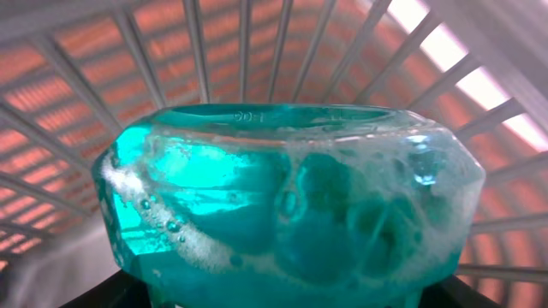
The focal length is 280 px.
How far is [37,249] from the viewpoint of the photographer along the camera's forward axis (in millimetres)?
283

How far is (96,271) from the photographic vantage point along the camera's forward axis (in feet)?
0.93

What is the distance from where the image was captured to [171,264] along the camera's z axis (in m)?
0.06

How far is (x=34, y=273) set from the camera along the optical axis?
0.28m

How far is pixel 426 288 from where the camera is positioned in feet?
0.20

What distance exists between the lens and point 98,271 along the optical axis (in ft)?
0.93

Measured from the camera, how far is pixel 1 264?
0.27 metres

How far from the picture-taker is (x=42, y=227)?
0.28 meters
